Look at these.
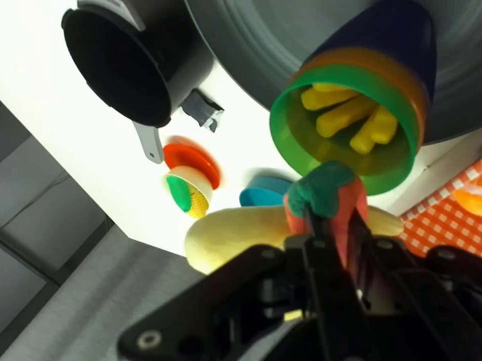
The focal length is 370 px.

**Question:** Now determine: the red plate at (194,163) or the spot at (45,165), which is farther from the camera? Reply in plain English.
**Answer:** The spot at (45,165) is more distant.

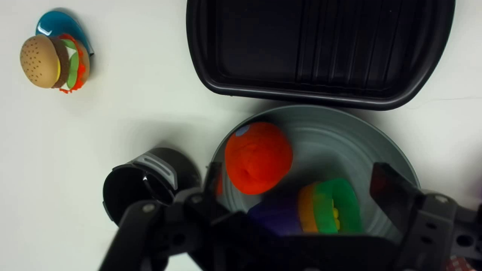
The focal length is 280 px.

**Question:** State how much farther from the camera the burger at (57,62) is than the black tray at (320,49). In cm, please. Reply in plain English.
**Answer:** The burger at (57,62) sits 5.8 centimeters further back.

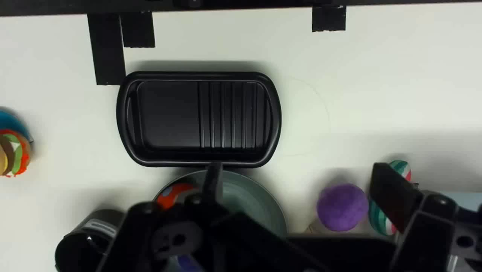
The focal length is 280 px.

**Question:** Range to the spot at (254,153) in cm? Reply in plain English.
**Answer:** Around 46.3 centimeters.

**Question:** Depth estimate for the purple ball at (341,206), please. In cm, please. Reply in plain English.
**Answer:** 42.8 centimeters, roughly.

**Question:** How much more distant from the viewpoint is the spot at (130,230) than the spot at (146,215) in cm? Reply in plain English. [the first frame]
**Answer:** The gap is 17.2 centimeters.

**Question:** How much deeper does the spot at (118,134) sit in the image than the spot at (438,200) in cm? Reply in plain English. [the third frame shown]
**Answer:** It's 36.5 centimeters farther away.

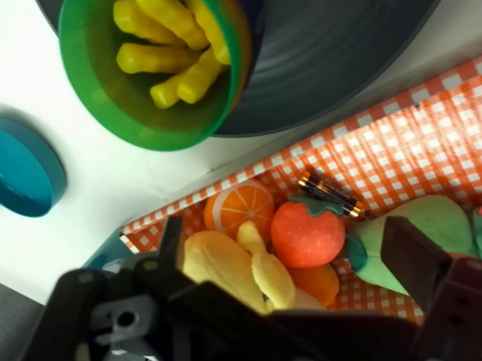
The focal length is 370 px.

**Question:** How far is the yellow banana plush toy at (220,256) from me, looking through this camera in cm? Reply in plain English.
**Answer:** The yellow banana plush toy at (220,256) sits about 24.0 centimeters away.

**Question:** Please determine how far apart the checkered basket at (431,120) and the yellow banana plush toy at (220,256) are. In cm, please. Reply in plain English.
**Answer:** 15.5 centimeters or so.

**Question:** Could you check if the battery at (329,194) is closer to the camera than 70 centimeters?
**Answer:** Yes

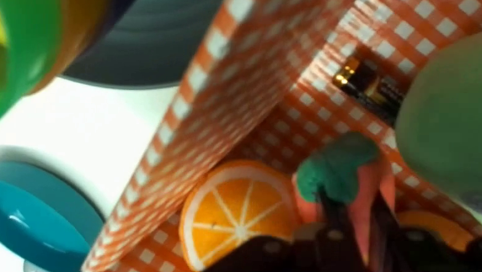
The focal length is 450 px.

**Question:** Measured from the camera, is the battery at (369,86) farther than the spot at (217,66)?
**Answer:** Yes

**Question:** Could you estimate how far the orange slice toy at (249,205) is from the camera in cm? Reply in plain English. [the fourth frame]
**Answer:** Approximately 26.7 centimeters.

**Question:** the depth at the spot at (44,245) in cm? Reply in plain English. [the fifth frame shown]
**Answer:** About 39.0 centimeters.

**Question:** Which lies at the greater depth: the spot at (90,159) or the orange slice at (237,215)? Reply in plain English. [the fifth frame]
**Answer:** the spot at (90,159)

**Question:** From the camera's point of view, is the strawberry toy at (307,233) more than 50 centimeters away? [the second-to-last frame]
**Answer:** No

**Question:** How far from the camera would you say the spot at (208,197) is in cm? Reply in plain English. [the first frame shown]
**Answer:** 51.7 centimeters, roughly.

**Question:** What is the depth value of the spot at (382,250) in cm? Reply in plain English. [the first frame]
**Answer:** Estimated at 12.2 centimeters.

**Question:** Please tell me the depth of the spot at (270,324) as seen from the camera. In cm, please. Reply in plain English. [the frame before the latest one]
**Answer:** Its depth is about 8.3 centimeters.

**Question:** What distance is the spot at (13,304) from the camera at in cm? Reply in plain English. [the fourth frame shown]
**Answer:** Estimated at 88.3 centimeters.

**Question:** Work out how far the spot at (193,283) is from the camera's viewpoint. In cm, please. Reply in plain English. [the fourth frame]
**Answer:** Approximately 9.9 centimeters.

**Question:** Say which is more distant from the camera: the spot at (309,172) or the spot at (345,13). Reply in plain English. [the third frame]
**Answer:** Probably the spot at (309,172).

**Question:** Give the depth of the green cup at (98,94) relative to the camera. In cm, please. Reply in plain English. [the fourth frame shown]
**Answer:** It's 16.7 centimeters away.

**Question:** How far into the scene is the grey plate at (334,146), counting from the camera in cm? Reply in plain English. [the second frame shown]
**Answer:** Close to 32.9 centimeters.

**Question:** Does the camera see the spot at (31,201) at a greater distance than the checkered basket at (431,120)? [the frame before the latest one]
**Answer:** Yes

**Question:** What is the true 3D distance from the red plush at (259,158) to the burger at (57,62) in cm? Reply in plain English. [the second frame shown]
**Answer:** approx 29.3 centimeters

